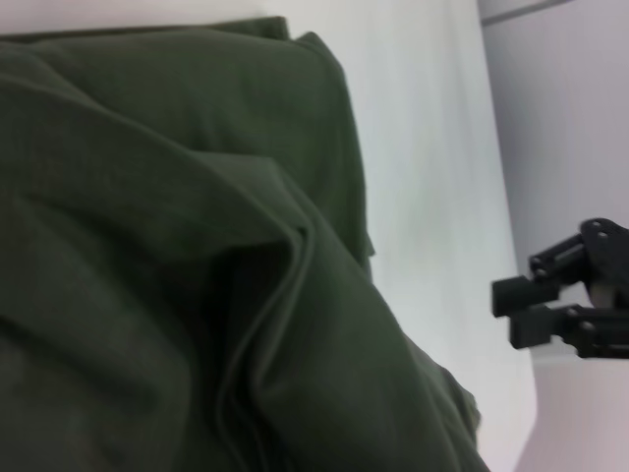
Query: Estimate the distance between the camera and pixel (573, 398).
1. 224.5 cm
2. 126.7 cm
3. 704.4 cm
4. 397.7 cm
Result: 1
Query: Estimate the distance between the camera and pixel (571, 425).
1. 134.1 cm
2. 228.7 cm
Result: 2
Query: Estimate the distance between the camera and pixel (414, 312).
1. 21.0 cm
2. 39.9 cm
Result: 2
Query: Estimate the distance between the camera and pixel (610, 449).
1. 404.5 cm
2. 223.6 cm
3. 731.9 cm
4. 123.6 cm
Result: 2
